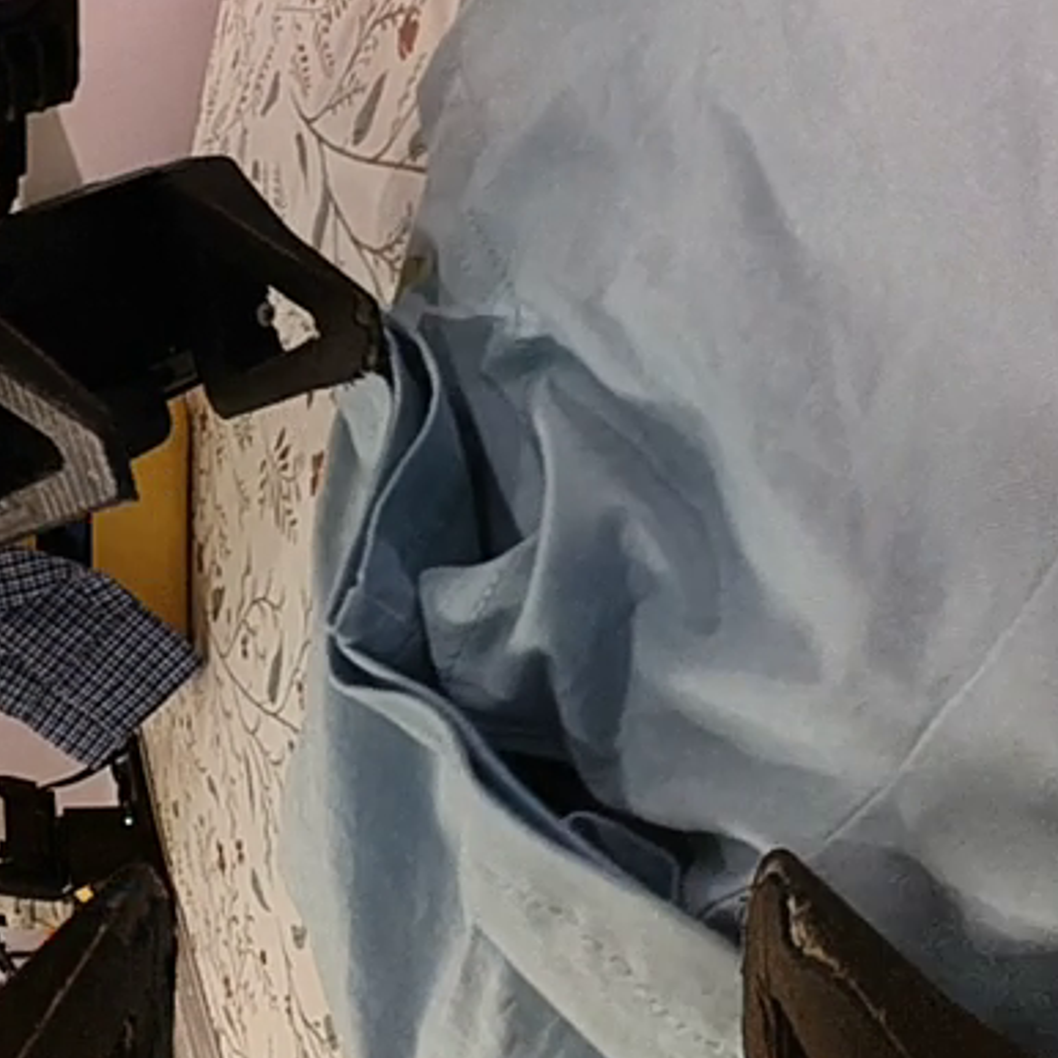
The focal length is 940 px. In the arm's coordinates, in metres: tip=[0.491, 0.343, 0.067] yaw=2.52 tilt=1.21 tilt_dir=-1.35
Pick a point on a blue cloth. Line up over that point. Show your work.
Blue cloth: pixel (39, 634)
Spot straight below the gripper: (717, 856)
Offset right in the image ~ -0.404 m
Offset up in the image ~ 0.034 m
Image right, in the arm's axes = (cos(yaw), sin(yaw)) = (cos(2.52), sin(2.52)) = (-0.813, 0.582)
Image up, in the arm's axes = (-sin(yaw), cos(yaw)) = (-0.582, -0.813)
Move = offset right * image right + offset up * image up = -0.404 * (-0.813, 0.582) + 0.034 * (-0.582, -0.813) = (0.309, -0.263) m
Goal = tip + move = (0.491, 0.343) + (0.309, -0.263) = (0.800, 0.080) m
Distance to move = sqrt(0.309**2 + (-0.263)**2) = 0.406 m
Lined up to begin with (within 0.02 m)? 0.406 >= 0.02, so no
